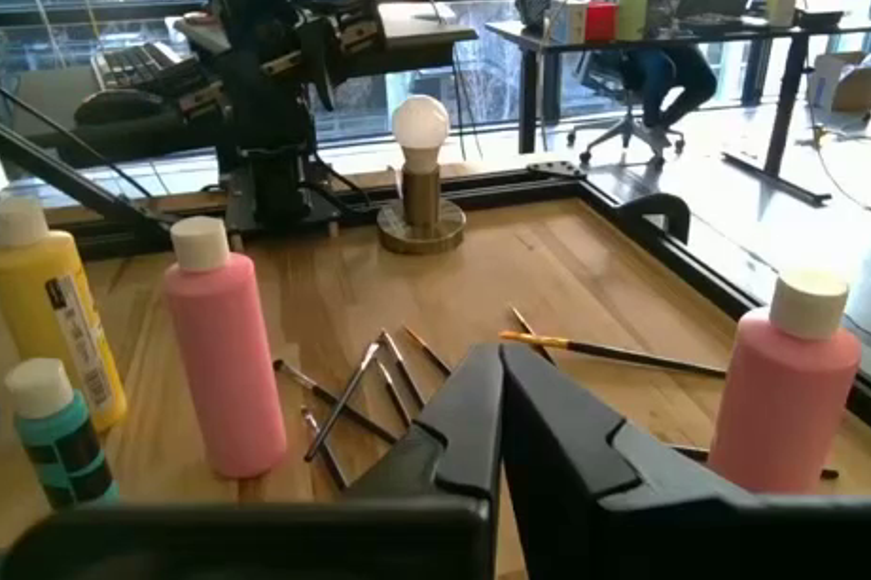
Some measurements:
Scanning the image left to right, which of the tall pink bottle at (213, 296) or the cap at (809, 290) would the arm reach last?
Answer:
the cap
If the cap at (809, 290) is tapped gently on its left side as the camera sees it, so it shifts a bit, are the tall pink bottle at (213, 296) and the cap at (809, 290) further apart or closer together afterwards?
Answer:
further apart
